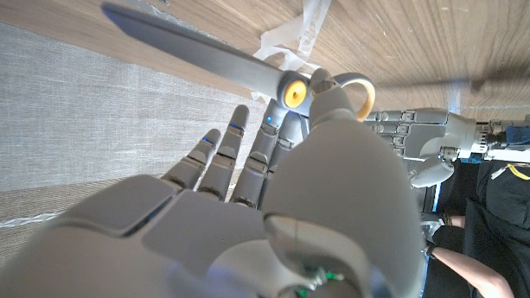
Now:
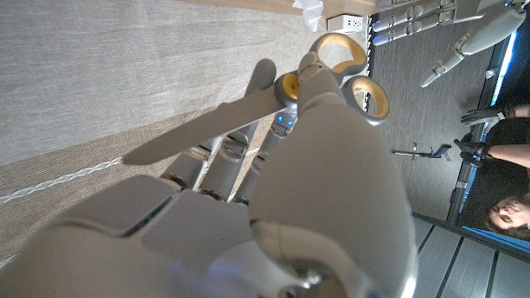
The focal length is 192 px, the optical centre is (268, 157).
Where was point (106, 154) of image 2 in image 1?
[30, 208]
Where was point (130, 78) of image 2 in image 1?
[98, 131]
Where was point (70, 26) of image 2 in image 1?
[49, 73]
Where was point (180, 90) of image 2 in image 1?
[150, 151]
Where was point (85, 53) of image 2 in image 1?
[54, 99]
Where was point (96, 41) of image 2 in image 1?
[73, 91]
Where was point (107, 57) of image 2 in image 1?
[79, 107]
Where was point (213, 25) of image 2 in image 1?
[201, 101]
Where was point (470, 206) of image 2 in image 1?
out of view
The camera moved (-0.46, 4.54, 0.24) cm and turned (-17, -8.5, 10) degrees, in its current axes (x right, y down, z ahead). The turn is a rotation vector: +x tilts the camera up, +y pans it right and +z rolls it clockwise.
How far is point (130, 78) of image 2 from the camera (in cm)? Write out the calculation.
In image 1: (98, 131)
Lens distortion: small, but non-square pixels can throw off triangulation
Estimated depth ≈ 42.5 cm
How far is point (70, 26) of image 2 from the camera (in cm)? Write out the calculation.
In image 1: (49, 73)
Lens distortion: small, but non-square pixels can throw off triangulation
Estimated depth ≈ 35.6 cm
